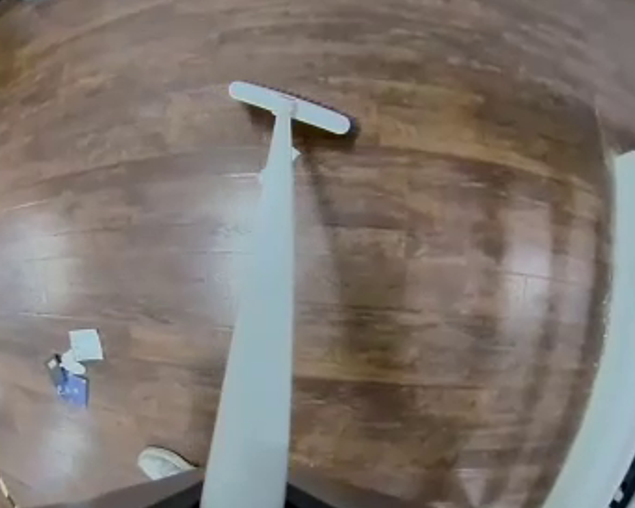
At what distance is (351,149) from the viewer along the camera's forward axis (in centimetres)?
61.5

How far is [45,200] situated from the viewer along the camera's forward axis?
1.897ft

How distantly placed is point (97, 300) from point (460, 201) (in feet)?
2.901

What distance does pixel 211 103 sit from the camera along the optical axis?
2.009 ft

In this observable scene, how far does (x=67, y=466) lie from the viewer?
516 mm

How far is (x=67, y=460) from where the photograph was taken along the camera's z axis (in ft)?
1.701

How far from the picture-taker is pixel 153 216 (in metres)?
0.588

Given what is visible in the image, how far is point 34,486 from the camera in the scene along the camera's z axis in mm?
489

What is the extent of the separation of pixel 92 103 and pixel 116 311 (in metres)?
0.587

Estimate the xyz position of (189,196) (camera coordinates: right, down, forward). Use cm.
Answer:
(-27.7, -13.9, 59.4)

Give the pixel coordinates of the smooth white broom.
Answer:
(263, 285)

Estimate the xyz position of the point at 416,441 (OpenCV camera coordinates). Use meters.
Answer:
(0.259, 0.427, 0.581)

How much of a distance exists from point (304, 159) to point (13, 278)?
91.3cm

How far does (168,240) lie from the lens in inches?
23.05

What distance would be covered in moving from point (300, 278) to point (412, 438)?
46.2 centimetres
